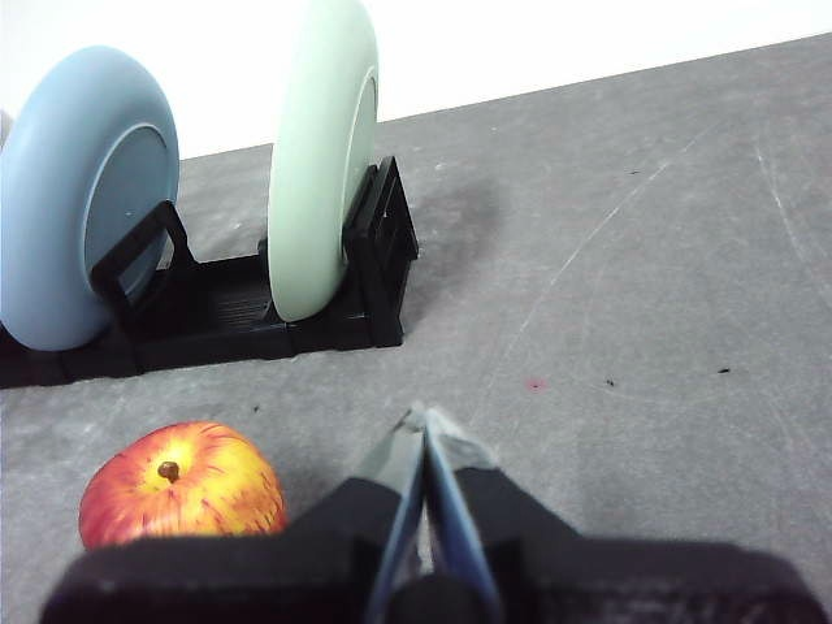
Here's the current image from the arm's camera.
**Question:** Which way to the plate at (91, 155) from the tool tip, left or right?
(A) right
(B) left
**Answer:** (B)

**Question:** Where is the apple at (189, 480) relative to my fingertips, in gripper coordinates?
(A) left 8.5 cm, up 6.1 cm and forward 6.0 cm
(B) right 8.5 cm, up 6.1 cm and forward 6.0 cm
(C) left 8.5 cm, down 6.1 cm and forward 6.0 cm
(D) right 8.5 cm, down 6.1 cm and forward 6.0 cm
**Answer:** (C)

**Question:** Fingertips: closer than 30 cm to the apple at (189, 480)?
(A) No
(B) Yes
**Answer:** (B)

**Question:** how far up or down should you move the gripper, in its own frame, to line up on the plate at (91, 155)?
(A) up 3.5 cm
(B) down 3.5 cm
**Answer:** (A)

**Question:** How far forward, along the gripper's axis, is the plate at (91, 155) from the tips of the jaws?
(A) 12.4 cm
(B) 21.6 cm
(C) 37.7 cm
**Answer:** (B)

